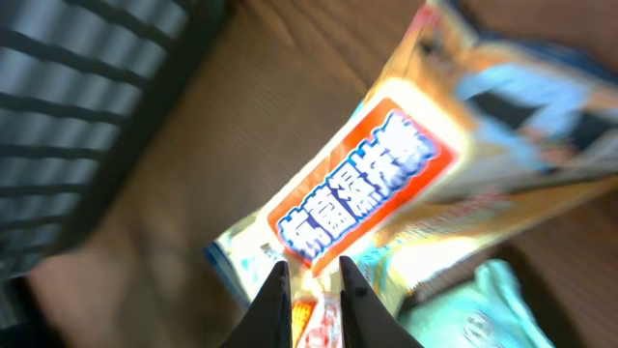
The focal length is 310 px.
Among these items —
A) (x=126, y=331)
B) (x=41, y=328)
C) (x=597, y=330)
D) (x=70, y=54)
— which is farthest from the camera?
(x=41, y=328)

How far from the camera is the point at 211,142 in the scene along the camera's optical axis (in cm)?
27.3

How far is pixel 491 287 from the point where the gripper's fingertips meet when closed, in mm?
124

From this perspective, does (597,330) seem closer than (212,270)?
Yes

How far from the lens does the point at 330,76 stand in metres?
0.230

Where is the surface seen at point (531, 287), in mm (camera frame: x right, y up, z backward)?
(122, -62, -168)

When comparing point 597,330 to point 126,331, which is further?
point 126,331

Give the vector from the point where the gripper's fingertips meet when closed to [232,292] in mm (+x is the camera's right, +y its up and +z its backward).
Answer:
(-59, -61, -156)

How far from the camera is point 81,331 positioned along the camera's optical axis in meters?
0.333

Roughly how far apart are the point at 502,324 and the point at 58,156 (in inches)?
12.48

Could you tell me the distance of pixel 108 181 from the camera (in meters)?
0.295

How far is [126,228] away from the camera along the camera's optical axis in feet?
1.008

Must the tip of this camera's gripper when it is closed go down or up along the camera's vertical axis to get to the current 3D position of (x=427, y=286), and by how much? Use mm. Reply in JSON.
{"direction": "down", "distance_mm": 31}

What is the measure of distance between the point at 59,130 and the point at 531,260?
1.052 ft

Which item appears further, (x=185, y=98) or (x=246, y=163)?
(x=185, y=98)

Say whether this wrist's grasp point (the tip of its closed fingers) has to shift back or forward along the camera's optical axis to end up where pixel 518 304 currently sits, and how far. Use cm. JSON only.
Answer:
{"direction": "forward", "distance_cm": 6.3}

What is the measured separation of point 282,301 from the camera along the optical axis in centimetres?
7.3

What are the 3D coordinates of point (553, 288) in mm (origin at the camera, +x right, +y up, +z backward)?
(131, -61, -164)

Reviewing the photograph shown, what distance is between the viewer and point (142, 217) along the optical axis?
0.299 m

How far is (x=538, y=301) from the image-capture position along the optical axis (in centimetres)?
16.6

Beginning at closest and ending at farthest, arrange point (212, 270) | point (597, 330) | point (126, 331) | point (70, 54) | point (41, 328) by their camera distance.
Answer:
1. point (597, 330)
2. point (70, 54)
3. point (212, 270)
4. point (126, 331)
5. point (41, 328)

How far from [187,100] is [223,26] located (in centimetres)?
7.3

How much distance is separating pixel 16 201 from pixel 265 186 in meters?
0.195

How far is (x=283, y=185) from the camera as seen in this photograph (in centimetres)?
23.8

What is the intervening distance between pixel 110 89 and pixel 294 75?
14.0 centimetres

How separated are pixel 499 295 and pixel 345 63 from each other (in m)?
0.173

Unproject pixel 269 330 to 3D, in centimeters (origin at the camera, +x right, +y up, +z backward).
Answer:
(-0.7, -3.0, -6.0)
